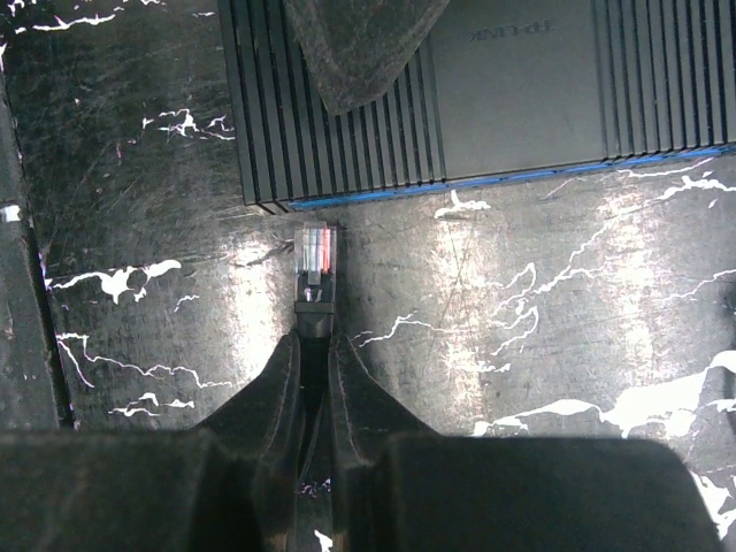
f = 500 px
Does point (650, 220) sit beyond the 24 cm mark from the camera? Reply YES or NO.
NO.

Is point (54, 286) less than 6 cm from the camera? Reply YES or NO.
NO.

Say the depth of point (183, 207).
It's roughly 14.9 cm from the lens.

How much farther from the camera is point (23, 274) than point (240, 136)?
3.0 cm farther.

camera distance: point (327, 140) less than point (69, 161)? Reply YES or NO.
YES.

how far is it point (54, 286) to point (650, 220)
Roughly 18.3 cm in a straight line.

